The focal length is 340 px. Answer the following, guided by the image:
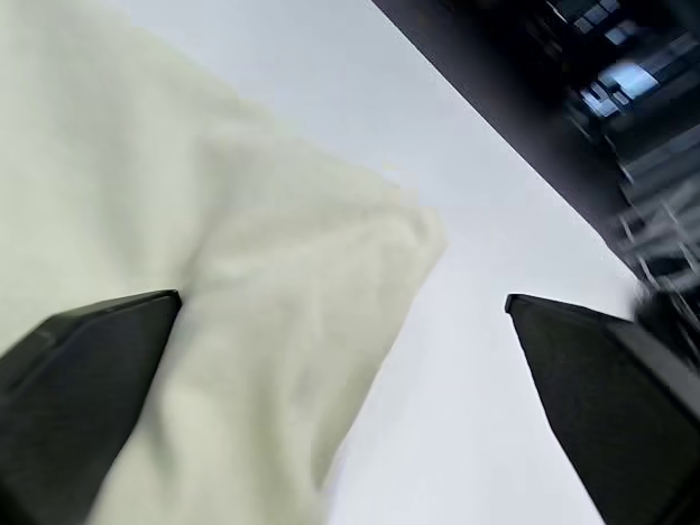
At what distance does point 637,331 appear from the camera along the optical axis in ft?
0.191

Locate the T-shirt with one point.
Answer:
(202, 272)

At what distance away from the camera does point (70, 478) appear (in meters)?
0.065

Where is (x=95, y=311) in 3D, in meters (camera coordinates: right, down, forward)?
(-0.052, 0.010, 0.069)

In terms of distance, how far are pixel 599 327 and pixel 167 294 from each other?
0.096 metres

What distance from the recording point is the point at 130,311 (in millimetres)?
78

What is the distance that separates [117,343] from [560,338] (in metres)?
0.100

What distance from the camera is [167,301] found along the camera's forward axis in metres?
0.082

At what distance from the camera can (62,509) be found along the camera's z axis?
0.064 meters

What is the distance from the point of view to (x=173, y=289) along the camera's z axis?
0.096 meters

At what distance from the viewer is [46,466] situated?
59 millimetres

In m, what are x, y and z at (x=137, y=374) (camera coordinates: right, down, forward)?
(-0.055, 0.029, 0.085)

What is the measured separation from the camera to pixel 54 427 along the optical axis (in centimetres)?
6.0

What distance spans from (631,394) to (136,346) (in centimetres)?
10.0
